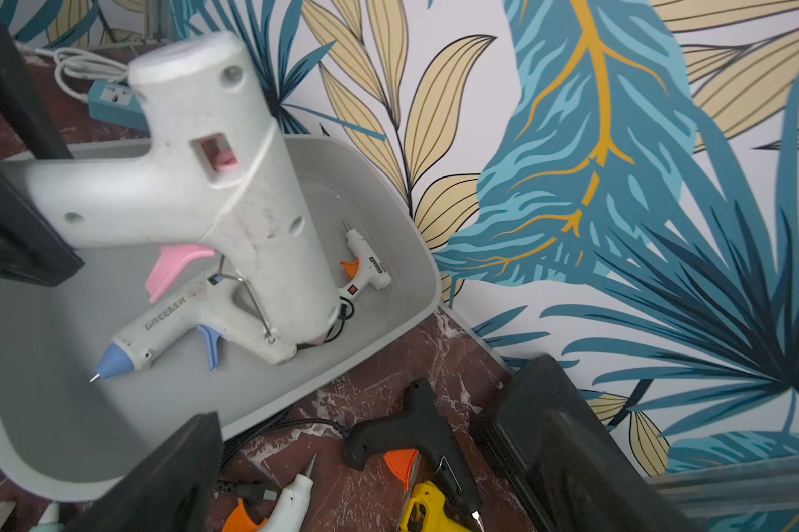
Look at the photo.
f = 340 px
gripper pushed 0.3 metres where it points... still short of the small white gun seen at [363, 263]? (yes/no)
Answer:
yes
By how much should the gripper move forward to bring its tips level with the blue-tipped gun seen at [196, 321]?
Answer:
around 0.231 metres
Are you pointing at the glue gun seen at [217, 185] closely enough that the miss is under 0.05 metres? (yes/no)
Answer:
no
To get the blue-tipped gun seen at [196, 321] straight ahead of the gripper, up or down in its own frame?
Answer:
down
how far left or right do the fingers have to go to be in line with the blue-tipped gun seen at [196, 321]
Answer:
left by 0.203 metres
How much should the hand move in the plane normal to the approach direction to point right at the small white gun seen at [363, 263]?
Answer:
left by 0.028 metres, down by 0.185 metres
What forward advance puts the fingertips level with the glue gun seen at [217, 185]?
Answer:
around 0.055 metres
